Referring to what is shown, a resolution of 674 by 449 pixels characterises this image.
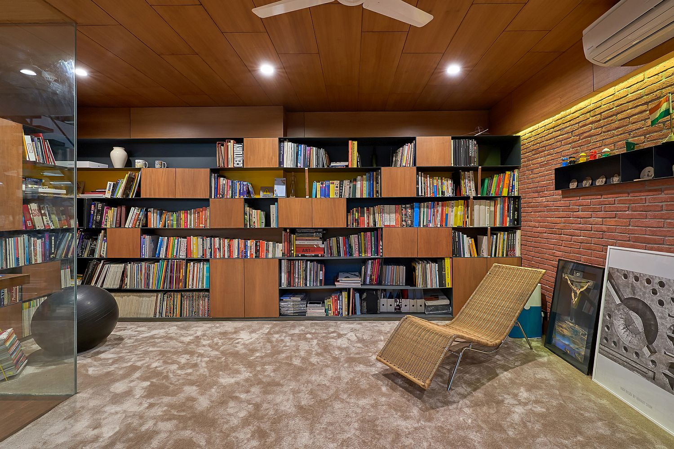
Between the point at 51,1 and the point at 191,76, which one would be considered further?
the point at 191,76

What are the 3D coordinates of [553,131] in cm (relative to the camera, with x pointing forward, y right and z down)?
(328, 222, -95)

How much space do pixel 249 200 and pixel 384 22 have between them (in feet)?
8.56

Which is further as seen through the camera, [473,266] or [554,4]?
[473,266]

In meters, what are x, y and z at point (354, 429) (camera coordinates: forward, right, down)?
(1.91, 0.10, 1.22)

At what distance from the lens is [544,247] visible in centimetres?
343

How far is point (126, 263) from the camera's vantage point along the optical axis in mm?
3932

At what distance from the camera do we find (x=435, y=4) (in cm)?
214

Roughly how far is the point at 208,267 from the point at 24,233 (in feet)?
6.80

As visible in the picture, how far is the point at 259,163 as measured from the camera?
3947 millimetres

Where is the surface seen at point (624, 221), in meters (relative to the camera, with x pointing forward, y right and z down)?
(2.47, 2.22, -0.03)

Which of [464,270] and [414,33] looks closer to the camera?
[414,33]

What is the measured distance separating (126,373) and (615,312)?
3.82 metres

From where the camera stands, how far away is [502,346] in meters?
3.12

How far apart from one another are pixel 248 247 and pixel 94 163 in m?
2.16

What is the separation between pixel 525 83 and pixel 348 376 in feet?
11.4

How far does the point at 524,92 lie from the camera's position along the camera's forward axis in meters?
3.50

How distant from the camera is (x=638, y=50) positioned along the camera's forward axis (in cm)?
203

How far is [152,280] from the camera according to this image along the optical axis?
3936 mm

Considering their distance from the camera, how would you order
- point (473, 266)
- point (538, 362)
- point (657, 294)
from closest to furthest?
1. point (657, 294)
2. point (538, 362)
3. point (473, 266)

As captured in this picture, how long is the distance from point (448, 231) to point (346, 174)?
59.7 inches

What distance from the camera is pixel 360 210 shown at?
4.02 m

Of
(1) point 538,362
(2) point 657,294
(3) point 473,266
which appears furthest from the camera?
(3) point 473,266
